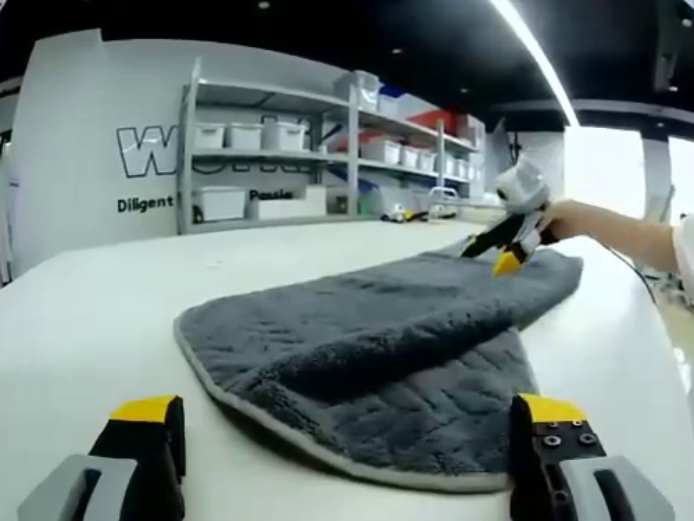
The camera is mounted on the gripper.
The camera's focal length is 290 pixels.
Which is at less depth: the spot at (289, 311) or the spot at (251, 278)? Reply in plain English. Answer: The spot at (289, 311) is in front.
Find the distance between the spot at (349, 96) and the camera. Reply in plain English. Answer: It's roughly 2.76 m from the lens.
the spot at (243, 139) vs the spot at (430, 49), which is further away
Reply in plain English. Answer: The spot at (430, 49).
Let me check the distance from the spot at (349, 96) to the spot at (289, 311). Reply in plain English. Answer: About 3.07 m, straight-line.
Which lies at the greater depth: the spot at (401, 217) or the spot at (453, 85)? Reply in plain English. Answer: I think the spot at (453, 85).
